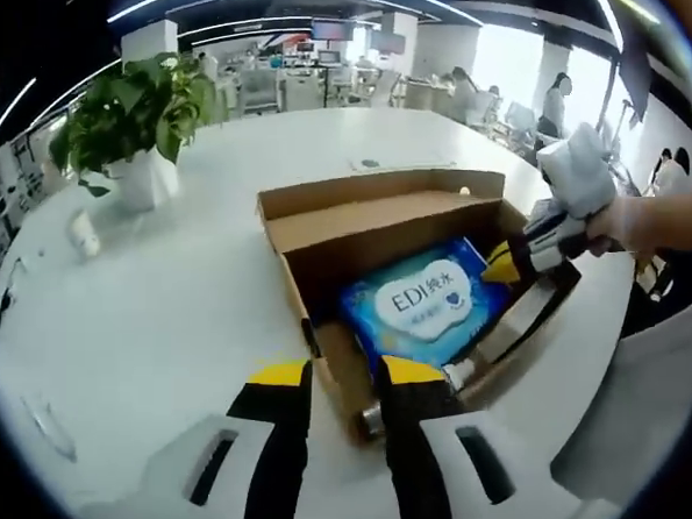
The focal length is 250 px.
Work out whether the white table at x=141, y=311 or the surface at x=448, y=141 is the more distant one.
the surface at x=448, y=141

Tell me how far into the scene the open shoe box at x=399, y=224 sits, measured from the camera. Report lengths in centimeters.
23cm

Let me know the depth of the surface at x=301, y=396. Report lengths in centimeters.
8cm

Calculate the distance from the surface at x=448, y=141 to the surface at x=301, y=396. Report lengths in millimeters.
841mm

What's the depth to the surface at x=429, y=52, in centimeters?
405cm

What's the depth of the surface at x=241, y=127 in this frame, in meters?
0.72m

